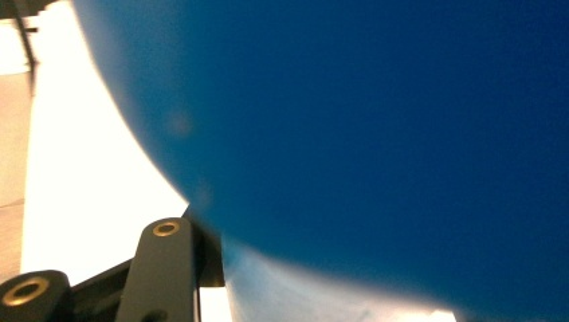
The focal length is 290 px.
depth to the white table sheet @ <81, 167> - 0.26 metres
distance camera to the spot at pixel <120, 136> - 0.28 metres
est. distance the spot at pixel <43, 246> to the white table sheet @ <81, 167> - 0.07 metres
